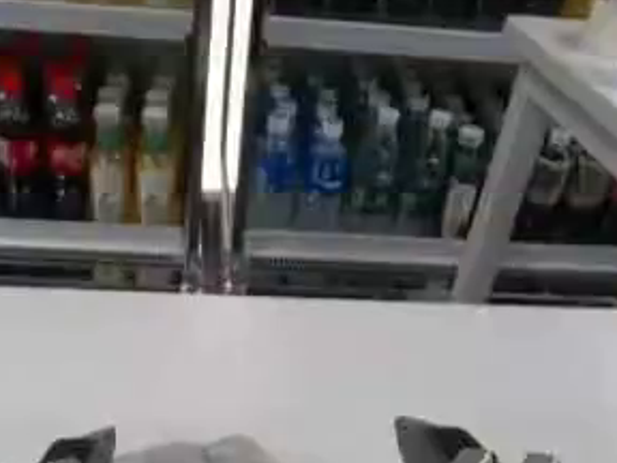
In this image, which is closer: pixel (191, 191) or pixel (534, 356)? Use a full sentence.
Comparing pixel (191, 191) with pixel (534, 356), the nearer to the camera is pixel (534, 356).
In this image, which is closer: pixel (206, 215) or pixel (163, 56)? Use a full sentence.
Comparing pixel (206, 215) with pixel (163, 56), the nearer to the camera is pixel (206, 215).
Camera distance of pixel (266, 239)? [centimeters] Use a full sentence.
Measured from the camera, pixel (266, 239) is 112.1 centimeters away.
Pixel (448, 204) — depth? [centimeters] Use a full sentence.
Pixel (448, 204) lies at roughly 115.4 centimeters from the camera.
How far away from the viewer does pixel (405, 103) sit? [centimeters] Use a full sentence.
Pixel (405, 103) appears at a camera distance of 114.6 centimeters.
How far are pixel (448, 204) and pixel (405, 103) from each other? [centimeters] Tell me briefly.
Straight-line distance, pixel (448, 204) to pixel (405, 103): 17.1 centimeters.
